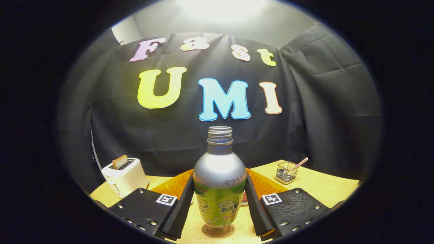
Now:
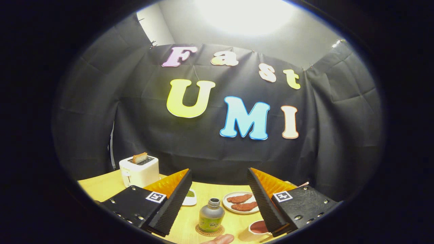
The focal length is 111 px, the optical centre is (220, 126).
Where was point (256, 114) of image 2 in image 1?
[234, 93]
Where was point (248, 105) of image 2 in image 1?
[224, 85]
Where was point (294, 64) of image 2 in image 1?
[267, 44]
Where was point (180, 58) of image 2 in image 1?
[148, 50]
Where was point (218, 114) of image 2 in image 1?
[194, 98]
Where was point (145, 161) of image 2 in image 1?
[126, 165]
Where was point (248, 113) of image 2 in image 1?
[226, 93]
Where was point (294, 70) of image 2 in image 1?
[267, 50]
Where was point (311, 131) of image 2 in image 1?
[294, 105]
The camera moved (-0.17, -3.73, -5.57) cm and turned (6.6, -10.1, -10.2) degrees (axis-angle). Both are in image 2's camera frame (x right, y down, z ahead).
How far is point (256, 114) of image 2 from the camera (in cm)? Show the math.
Same point in image 1: (234, 93)
Lens distortion: too large to triangulate
Depth ≈ 71.4 cm
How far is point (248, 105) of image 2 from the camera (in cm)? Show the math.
Same point in image 1: (224, 85)
Lens distortion: too large to triangulate
Depth ≈ 71.8 cm
